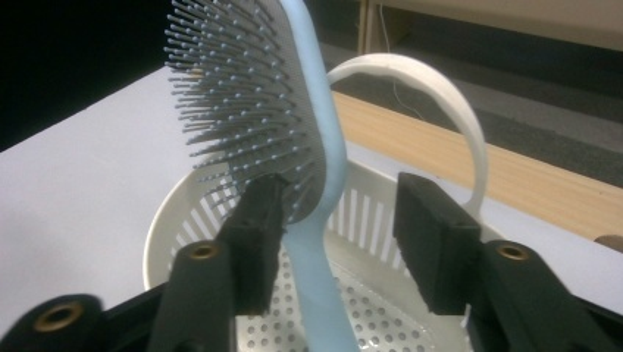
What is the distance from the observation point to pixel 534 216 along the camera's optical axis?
28.1cm

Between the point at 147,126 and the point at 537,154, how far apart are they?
141.2 cm

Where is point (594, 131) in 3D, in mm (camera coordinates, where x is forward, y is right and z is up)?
(1326, 1190, 192)

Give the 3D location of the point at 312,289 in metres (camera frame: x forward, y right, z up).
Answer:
(0.140, 0.001, -0.050)

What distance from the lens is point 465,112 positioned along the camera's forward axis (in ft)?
0.361

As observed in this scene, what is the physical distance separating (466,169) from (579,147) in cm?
132.5

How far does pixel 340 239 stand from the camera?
211 millimetres

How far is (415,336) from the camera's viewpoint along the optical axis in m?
0.193

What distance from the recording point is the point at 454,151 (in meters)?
0.329

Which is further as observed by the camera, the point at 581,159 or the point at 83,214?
the point at 581,159

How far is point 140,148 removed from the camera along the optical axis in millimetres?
334

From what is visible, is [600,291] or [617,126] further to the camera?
[617,126]

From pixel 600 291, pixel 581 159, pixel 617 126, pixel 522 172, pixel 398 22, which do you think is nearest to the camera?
pixel 600 291

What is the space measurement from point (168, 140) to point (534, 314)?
35.3 cm

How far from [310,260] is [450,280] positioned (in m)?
0.074

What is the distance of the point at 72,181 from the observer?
1.003 ft

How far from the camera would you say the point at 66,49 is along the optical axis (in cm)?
62.1

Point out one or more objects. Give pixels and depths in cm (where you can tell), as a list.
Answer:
- basket (177,220): 15.3 cm
- hairbrush (294,169)
